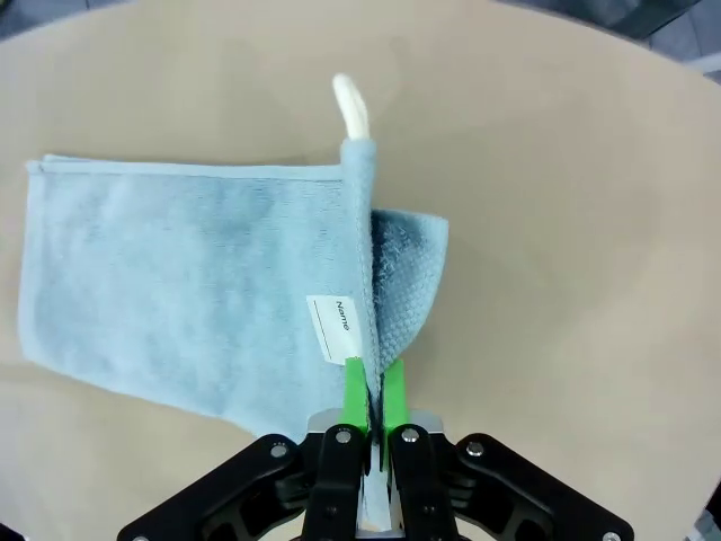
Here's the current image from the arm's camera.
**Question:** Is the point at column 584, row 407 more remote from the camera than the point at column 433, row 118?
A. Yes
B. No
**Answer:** A

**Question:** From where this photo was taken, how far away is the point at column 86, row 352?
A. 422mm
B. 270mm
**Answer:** B

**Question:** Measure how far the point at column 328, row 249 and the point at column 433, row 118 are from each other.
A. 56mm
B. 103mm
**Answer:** B

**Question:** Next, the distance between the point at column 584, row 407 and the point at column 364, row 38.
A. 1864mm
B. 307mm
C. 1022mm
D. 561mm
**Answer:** B

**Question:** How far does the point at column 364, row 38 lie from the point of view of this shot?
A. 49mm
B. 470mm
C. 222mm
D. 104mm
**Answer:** C

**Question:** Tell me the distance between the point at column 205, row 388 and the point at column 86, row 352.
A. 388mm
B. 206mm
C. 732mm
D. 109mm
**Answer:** D

